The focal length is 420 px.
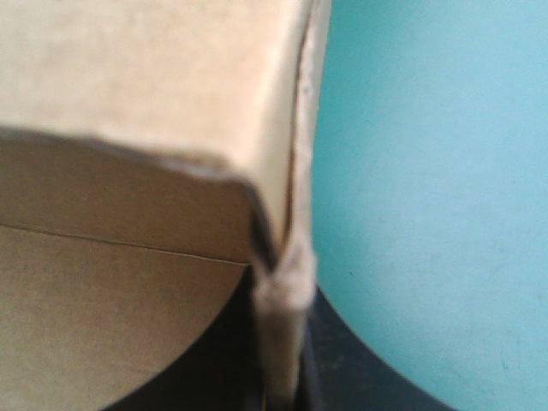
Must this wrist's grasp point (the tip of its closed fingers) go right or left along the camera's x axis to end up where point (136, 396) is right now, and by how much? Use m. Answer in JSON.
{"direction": "left", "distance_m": 0.021}

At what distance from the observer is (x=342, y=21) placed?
0.966ft

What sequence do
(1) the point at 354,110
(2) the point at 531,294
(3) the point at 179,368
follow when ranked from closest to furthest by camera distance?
1. (3) the point at 179,368
2. (2) the point at 531,294
3. (1) the point at 354,110

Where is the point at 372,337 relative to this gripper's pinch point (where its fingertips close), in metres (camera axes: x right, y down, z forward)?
(0.050, 0.046, 0.096)

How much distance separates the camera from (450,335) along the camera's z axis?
21.1 centimetres

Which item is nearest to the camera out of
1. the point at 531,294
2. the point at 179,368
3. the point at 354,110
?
the point at 179,368

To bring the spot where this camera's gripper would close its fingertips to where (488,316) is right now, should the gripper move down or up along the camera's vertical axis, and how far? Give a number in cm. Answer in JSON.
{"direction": "down", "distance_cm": 3.2}

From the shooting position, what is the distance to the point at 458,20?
271 millimetres

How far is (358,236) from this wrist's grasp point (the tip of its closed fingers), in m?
0.126

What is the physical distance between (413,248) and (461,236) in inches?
0.99

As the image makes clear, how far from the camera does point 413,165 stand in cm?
24.6

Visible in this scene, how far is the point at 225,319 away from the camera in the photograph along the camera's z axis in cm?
8.9

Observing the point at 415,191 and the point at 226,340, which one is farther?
the point at 415,191

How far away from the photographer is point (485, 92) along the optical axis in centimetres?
25.1

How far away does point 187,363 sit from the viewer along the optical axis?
0.073 metres

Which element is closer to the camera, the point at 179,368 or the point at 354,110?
the point at 179,368

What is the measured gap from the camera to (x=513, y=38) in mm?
257

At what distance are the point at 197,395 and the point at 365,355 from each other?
31 millimetres

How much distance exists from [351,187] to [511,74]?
11.5 cm

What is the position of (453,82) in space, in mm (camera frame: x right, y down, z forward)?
(109, -62, 258)

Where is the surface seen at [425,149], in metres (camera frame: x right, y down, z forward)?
(0.089, -0.021, 0.248)

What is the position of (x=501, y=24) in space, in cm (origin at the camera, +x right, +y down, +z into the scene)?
(14.0, -9.9, 26.2)

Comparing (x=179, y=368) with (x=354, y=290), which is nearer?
(x=179, y=368)

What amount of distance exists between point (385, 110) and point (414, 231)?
7.9cm

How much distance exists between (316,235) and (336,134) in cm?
6.6

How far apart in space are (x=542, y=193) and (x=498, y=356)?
0.087 metres

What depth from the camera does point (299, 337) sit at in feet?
0.284
